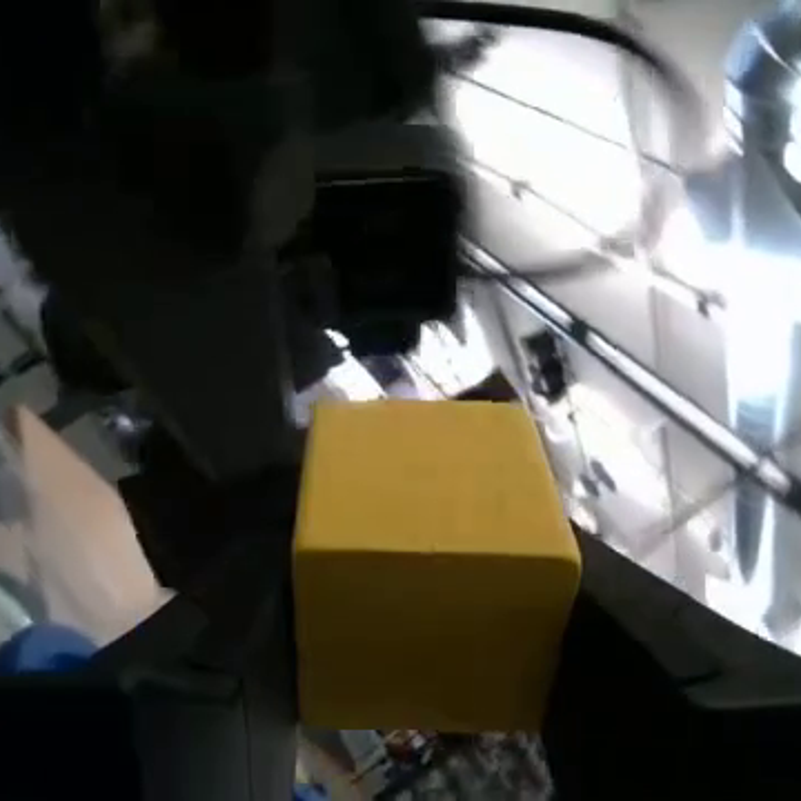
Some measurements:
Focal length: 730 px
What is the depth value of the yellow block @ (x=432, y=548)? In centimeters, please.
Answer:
7.7 cm
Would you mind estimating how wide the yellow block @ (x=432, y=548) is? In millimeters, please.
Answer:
30 mm
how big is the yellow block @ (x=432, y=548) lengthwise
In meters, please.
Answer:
0.042 m
